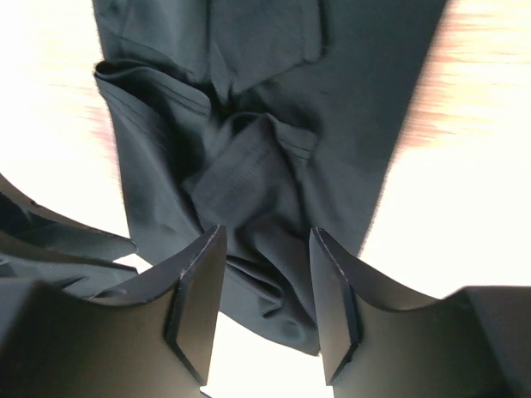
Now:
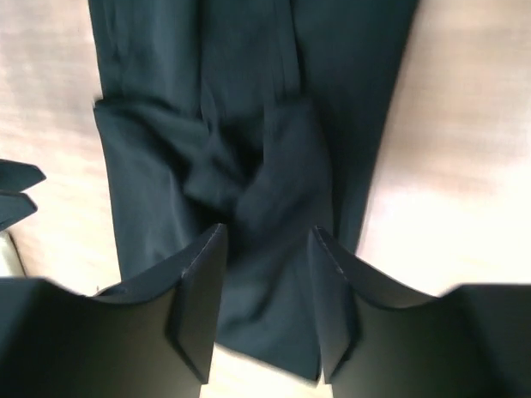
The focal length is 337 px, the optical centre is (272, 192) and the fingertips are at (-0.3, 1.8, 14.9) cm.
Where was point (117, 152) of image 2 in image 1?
[121, 120]
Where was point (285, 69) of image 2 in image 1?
[304, 27]
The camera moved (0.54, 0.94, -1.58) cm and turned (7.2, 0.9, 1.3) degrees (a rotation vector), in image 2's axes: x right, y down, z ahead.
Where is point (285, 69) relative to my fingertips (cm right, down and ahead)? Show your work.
In image 1: (304, 27)
Lens distortion: small
Without the rotation = (304, 27) rotated by (-7.2, -0.9, -1.3) degrees = (294, 76)
Parallax in x = 294 - 285 = 9 px, too small to triangulate
Depth ≈ 18.2 cm
Right of the camera = (x - centre x) * depth / focal length = (285 - 272) * 18.2 / 337 = 0.7 cm
Down from the camera = (y - centre y) * depth / focal length = (69 - 192) * 18.2 / 337 = -6.6 cm
From the fingertips = (right, down, depth) - fingertips = (0.7, -6.6, 18.2) - (-0.3, 1.8, 14.9) = (1.0, -8.4, 3.3) cm
If I closed now, would that point be between the fingertips? no
